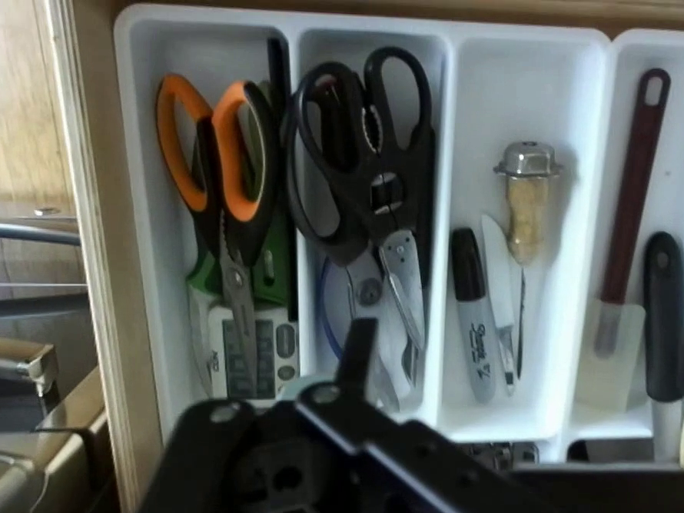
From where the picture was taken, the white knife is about 41 centimetres away.
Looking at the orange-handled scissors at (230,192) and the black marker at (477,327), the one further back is the black marker.
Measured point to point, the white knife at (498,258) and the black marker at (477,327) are 5 centimetres apart.
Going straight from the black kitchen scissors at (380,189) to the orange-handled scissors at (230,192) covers 9 centimetres.
